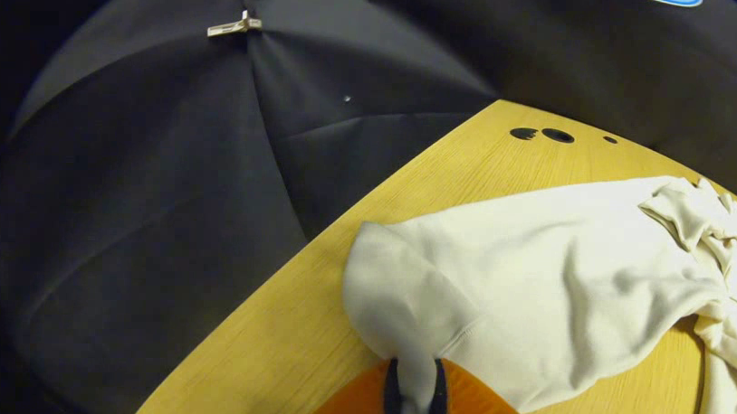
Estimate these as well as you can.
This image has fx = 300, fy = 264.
- What's the depth to the cream garment seen at (566,289), in cm?
- about 15.5 cm
- Who is nearer to the camera, the wooden worktop seen at (276,343) or pixel (580,81)?
- the wooden worktop seen at (276,343)
- From where this photo was taken, how far away is pixel (456,88), in cm?
- about 49.9 cm
